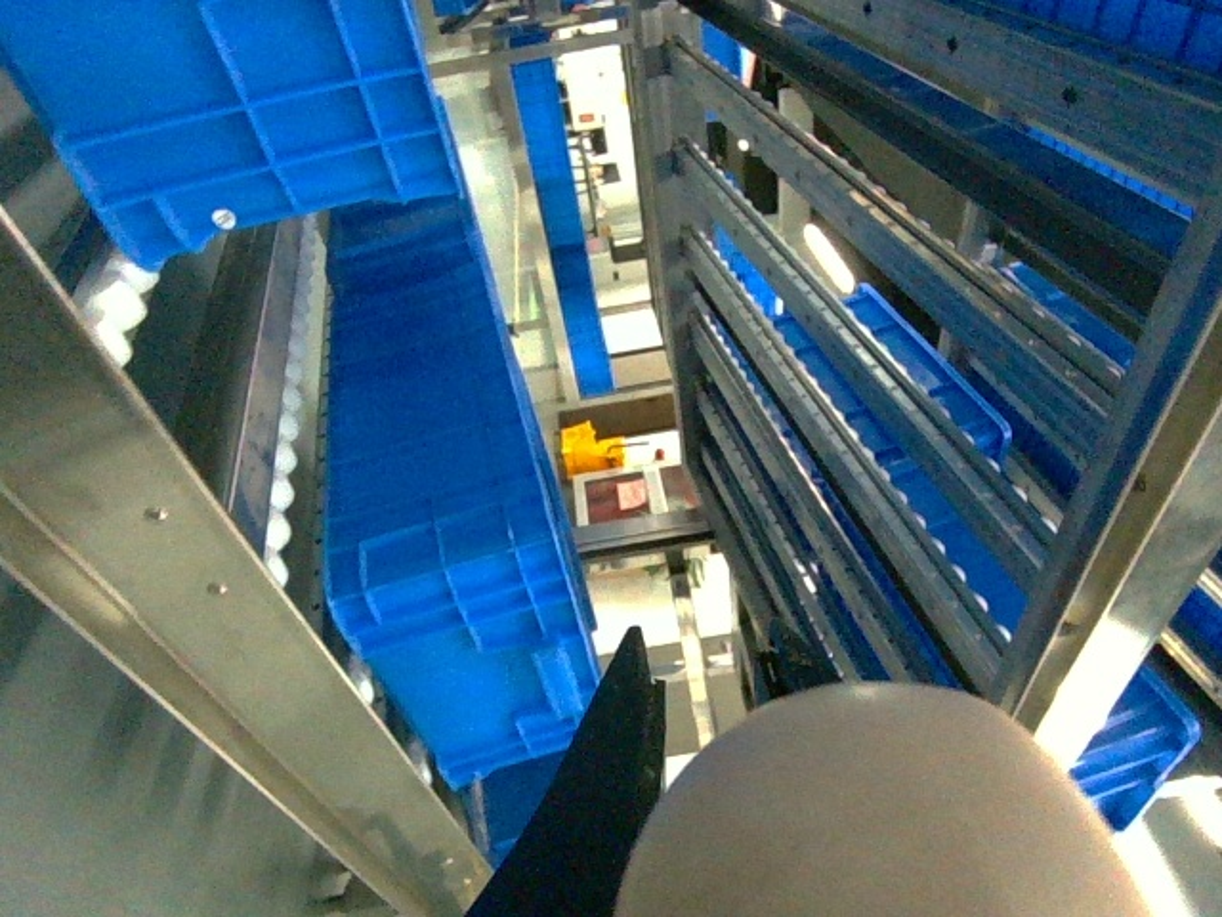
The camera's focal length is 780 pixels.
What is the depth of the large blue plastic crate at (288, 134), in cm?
32.2
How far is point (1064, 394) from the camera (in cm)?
48.8
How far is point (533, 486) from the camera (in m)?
0.555
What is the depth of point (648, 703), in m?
0.096
